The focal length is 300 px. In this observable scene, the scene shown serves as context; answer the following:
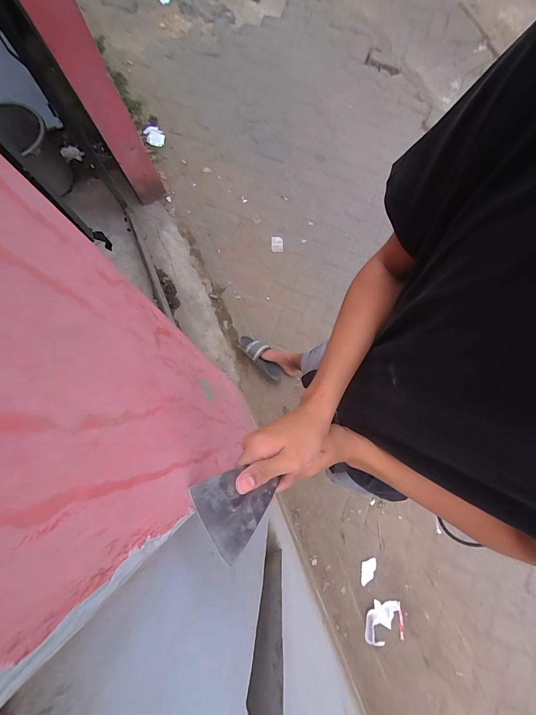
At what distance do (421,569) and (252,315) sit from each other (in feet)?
4.959

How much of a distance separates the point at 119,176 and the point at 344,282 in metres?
1.608

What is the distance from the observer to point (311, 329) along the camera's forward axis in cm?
165.4

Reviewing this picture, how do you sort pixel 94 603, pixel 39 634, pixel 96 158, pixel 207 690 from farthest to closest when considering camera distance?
pixel 96 158, pixel 207 690, pixel 94 603, pixel 39 634

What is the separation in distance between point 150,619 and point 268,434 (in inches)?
6.59

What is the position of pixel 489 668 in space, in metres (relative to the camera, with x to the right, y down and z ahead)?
(0.984, 1.365, 1.277)

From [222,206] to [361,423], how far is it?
185.6 cm

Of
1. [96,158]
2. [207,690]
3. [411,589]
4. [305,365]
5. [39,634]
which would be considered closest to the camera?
[39,634]

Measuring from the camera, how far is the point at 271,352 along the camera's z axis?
1538 mm

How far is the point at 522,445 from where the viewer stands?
210 millimetres

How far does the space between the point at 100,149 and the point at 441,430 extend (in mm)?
2560

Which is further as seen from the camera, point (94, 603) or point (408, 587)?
point (408, 587)

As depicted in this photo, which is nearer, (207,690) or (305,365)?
(207,690)

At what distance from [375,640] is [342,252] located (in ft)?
6.319

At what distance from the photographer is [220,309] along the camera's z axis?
5.543 ft

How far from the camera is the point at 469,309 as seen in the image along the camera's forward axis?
0.223m

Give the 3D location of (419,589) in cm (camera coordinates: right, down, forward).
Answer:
(71.6, 108.0, 137.7)

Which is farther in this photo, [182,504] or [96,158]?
[96,158]

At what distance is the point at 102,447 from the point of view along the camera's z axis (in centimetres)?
17.5

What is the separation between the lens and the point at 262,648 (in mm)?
483

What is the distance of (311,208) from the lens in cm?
179.6

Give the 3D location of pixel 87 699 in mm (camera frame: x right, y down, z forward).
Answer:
(-79, 151, 145)

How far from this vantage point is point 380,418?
0.394 m
